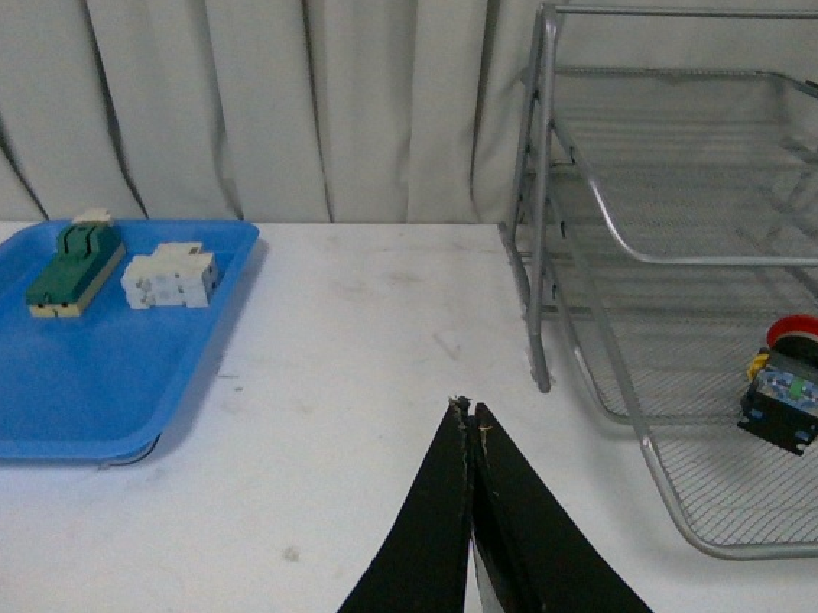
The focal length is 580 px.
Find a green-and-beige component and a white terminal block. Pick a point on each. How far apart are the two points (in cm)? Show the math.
Green-and-beige component: pixel (75, 265), depth: about 57.3 cm
White terminal block: pixel (171, 278), depth: about 54.5 cm
Difference in the image plane: about 10.9 cm
Depth difference = 57.3 - 54.5 = 2.8 cm
Straight-line distance = sqrt(difference in the image plane^2 + depth difference^2) = sqrt(10.9^2 + 2.8^2) = 11.3 cm
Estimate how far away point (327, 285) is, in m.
0.595
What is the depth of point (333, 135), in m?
0.629
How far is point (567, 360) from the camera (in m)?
0.487
